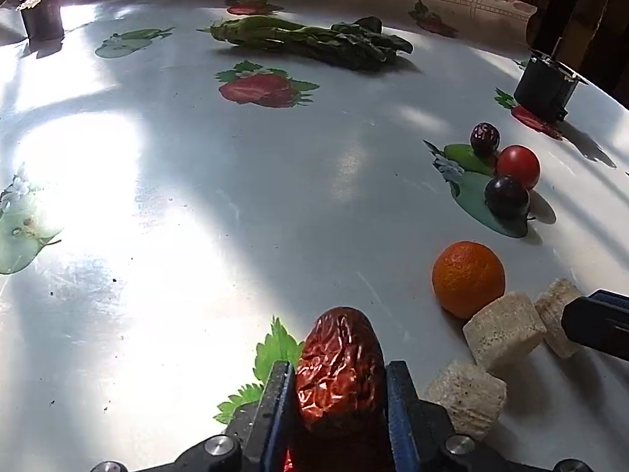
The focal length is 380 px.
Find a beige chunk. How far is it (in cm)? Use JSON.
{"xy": [470, 393], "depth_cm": 11.0}
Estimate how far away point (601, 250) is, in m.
0.21
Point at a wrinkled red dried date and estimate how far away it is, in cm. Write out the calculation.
Location: (340, 368)
Edges: (296, 371), (384, 371)
Apparent span = 384 - 296 = 88 px
Real span: about 2.7 cm
Distance from the camera = focal length * real span / apparent span = 380 * 2.7 / 88 = 11.7 cm
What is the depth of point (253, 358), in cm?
13.0
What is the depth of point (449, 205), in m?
0.20
